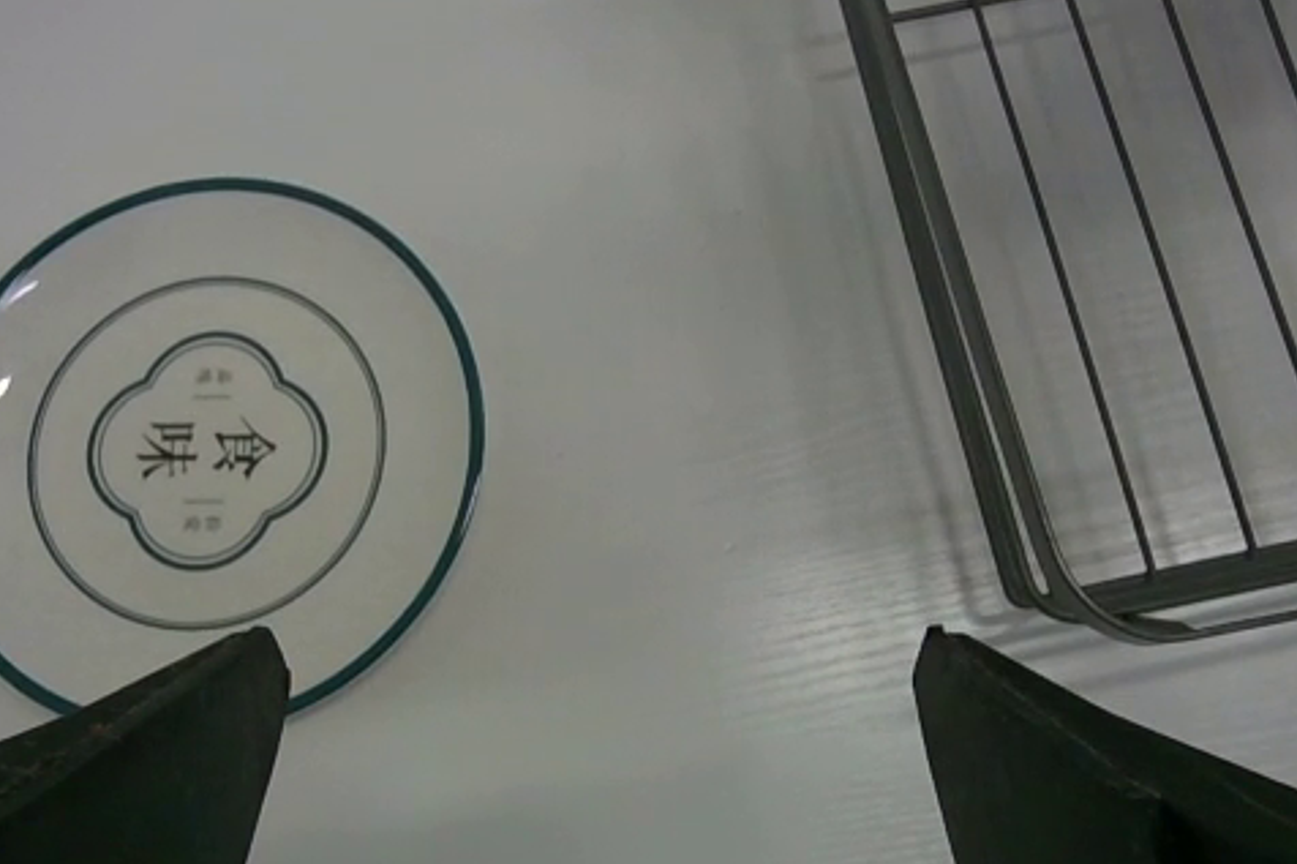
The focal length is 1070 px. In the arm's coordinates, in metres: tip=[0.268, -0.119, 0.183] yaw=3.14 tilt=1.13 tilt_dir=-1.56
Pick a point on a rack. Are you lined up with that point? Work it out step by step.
Rack: pixel (1186, 99)
Spot straight below the gripper: (634, 733)
Error right in the picture ≈ 0.191 m
Error up in the picture ≈ 0.207 m
Picture right, in the arm's axes = (cos(yaw), sin(yaw)) = (cos(3.14), sin(3.14)) = (-1.000, 0.002)
Picture up, in the arm's axes = (-sin(yaw), cos(yaw)) = (-0.002, -1.000)
Move = error right * picture right + error up * picture up = 0.191 * (-1.000, 0.002) + 0.207 * (-0.002, -1.000) = (-0.191, -0.207) m
New position = tip + move = (0.268, -0.119) + (-0.191, -0.207) = (0.077, -0.326) m
Length of the move = sqrt((-0.191)^2 + (-0.207)^2) = 0.282 m
Lined up (within 0.02 m)? 0.282 >= 0.02, so no
